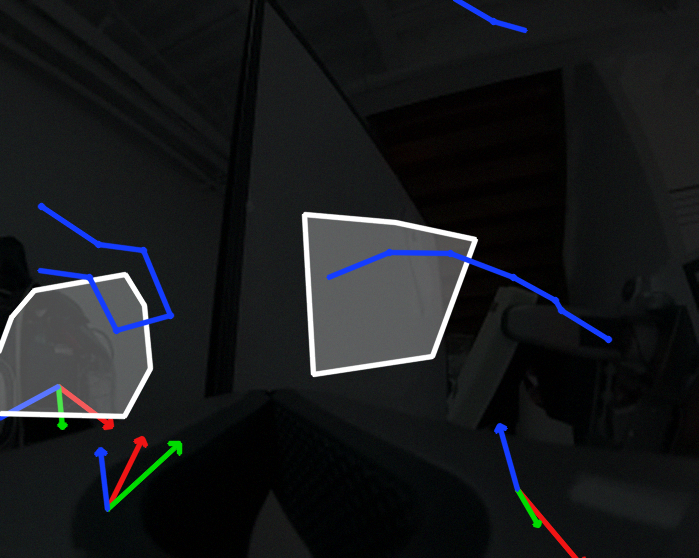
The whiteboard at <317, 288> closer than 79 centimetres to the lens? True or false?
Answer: True
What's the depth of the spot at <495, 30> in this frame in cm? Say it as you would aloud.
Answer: One hundred fifty-two centimetres
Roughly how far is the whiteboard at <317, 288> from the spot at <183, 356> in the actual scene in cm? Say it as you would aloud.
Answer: One hundred ninety-three centimetres
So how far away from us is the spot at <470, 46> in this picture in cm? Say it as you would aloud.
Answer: One hundred fifty-seven centimetres
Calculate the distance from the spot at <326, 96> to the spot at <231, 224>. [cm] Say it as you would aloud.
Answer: Thirty-six centimetres
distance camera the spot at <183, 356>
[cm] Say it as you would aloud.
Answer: Two hundred centimetres
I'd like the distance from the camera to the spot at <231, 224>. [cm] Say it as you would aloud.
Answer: Twenty-eight centimetres
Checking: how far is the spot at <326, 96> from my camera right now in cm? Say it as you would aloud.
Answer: Fifty-two centimetres
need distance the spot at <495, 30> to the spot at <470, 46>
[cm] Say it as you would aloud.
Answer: Sixteen centimetres
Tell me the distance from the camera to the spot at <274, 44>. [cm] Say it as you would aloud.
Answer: Thirty-eight centimetres
